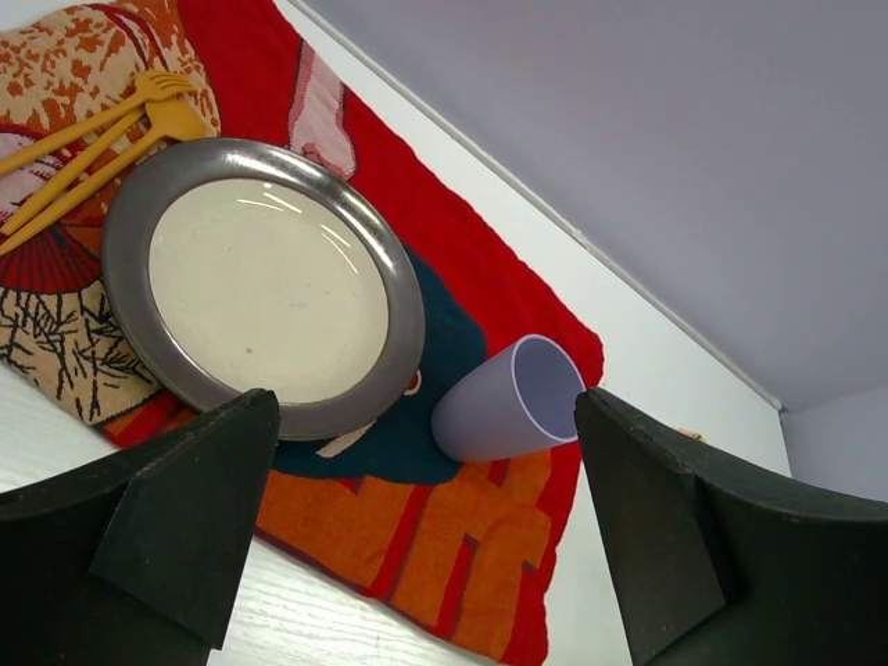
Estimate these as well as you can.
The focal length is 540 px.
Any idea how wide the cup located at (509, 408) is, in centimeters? 6.8 cm.
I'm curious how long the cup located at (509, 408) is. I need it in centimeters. 11.7 cm.
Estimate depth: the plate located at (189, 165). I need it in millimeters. 349 mm.
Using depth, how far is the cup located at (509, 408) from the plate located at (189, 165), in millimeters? 261 mm.
